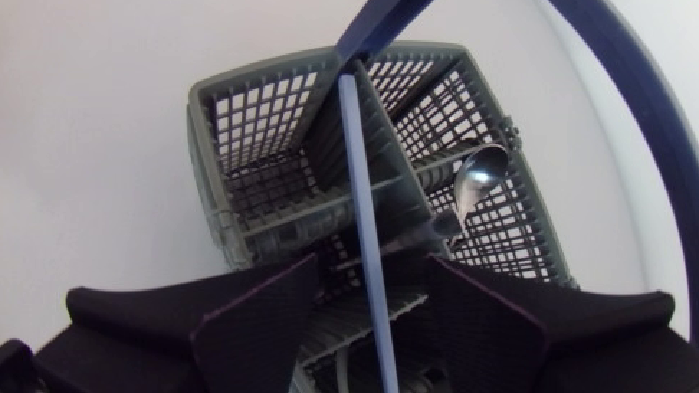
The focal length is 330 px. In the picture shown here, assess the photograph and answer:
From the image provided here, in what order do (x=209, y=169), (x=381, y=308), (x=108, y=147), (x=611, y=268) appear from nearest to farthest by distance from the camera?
(x=209, y=169) < (x=381, y=308) < (x=108, y=147) < (x=611, y=268)

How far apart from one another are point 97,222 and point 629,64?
27.1 cm

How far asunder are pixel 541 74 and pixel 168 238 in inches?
19.76

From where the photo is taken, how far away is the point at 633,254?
0.400m

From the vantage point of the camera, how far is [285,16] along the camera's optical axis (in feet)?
0.884

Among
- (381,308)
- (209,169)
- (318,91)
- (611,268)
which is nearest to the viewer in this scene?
(209,169)

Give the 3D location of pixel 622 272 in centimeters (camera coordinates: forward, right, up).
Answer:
(37.2, 42.3, -12.9)

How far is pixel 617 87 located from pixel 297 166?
20.7 centimetres

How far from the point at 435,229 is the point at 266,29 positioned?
0.234m

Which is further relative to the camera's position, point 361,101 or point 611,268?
point 611,268

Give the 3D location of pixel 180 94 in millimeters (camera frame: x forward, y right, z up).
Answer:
(220, -132, 76)

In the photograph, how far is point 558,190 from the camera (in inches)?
13.62

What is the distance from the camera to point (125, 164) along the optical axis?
194 mm

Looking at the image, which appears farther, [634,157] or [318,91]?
[634,157]

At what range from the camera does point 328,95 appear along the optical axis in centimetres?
16.1

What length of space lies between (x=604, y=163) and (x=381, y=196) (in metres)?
0.492

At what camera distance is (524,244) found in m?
0.168

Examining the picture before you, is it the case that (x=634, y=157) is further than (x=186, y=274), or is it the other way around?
(x=634, y=157)

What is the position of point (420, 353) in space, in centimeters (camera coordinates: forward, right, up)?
(15.9, 3.7, -8.5)

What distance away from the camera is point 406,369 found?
15.2 cm

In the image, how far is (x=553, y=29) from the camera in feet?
1.557

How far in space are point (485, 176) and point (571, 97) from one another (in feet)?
1.371

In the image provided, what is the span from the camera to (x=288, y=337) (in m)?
0.102
